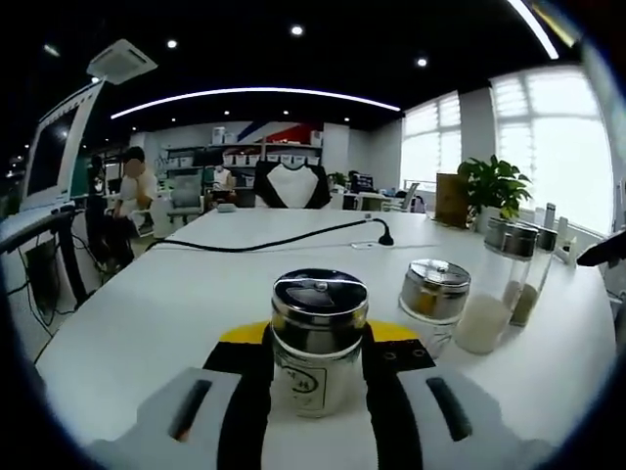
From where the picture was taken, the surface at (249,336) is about 0.086 m away.
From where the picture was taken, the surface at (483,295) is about 0.126 m away.
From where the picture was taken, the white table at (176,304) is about 0.181 m away.
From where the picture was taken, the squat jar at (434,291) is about 0.094 m away.
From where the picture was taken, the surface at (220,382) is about 0.050 m away.
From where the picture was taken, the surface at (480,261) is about 0.369 m away.
